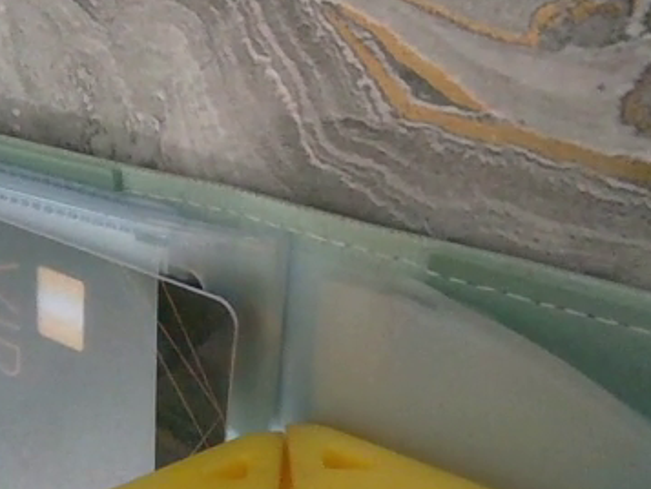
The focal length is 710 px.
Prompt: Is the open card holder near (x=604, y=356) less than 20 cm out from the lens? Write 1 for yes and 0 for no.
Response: 1

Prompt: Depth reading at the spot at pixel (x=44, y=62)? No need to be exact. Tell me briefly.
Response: Maybe 10 cm.

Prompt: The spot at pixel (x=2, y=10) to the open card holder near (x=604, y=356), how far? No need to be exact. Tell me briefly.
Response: Roughly 10 cm.

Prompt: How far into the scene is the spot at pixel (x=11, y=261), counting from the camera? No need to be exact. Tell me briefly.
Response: Roughly 11 cm.

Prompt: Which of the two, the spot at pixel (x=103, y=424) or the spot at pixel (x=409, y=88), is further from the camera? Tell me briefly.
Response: The spot at pixel (x=103, y=424) is further.

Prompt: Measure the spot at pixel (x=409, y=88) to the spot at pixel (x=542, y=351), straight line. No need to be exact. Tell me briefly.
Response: The distance is about 3 cm.

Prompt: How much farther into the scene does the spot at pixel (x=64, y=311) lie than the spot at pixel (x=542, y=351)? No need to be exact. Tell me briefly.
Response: 3 cm.

